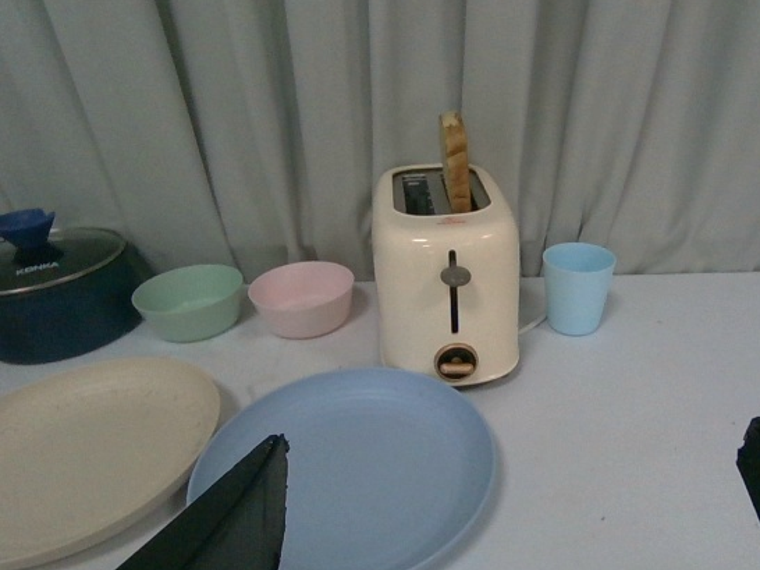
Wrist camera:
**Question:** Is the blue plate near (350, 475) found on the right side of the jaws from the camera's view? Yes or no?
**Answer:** no

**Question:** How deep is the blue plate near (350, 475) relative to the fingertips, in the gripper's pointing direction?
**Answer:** approx. 23.8 cm

